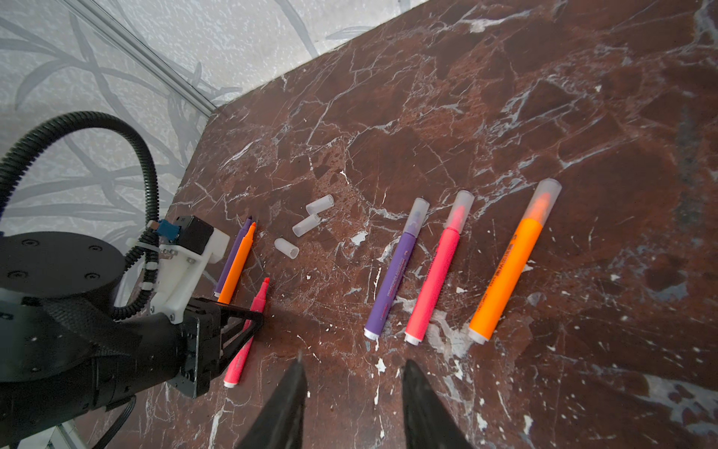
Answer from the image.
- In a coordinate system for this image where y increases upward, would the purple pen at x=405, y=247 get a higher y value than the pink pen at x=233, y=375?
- yes
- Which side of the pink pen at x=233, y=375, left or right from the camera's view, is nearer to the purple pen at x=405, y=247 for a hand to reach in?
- right
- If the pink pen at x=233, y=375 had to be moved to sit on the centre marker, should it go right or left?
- right
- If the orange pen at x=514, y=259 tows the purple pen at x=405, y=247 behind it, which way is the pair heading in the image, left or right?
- right
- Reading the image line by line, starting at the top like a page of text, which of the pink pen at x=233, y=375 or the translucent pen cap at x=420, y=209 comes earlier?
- the translucent pen cap
